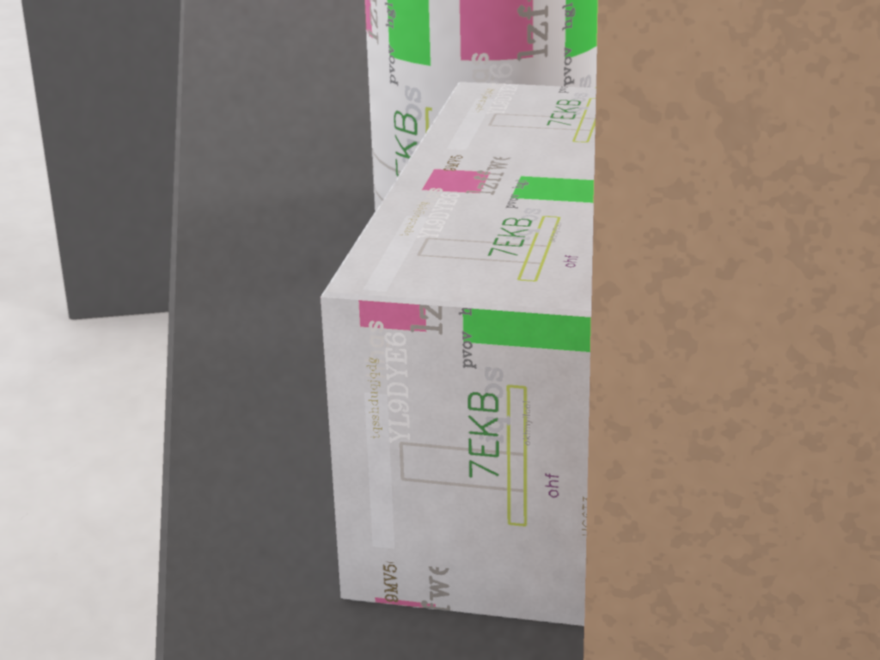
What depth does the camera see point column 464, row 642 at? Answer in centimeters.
about 31.7 cm

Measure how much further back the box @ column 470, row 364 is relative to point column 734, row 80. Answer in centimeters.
about 10.4 cm

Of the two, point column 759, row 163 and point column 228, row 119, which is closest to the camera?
point column 759, row 163

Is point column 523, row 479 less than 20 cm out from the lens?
no

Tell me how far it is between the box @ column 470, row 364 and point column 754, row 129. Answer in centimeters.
about 11.2 cm

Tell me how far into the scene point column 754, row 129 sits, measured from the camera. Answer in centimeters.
about 19.5 cm

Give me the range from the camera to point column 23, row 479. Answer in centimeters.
about 153.4 cm

